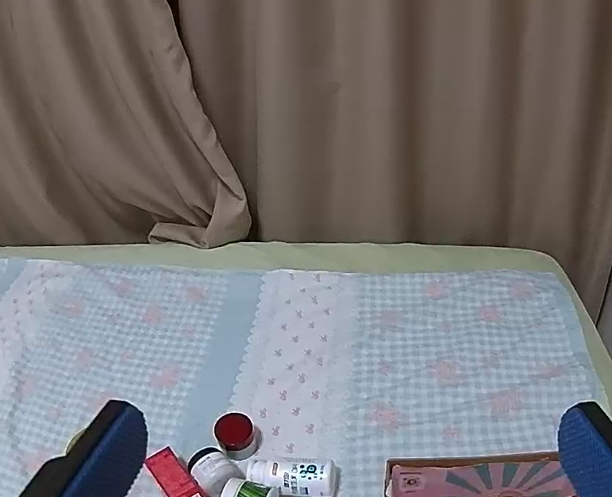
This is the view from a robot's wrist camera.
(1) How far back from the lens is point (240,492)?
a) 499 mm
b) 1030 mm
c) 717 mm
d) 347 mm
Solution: a) 499 mm
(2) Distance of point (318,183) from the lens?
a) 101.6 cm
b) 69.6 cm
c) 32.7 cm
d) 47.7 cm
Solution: a) 101.6 cm
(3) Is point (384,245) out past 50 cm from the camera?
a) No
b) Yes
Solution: b) Yes
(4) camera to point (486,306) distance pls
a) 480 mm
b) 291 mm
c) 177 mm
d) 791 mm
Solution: d) 791 mm
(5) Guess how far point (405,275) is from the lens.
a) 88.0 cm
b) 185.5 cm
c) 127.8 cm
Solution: a) 88.0 cm
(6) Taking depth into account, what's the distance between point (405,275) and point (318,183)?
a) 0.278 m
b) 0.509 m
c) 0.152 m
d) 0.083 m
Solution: a) 0.278 m
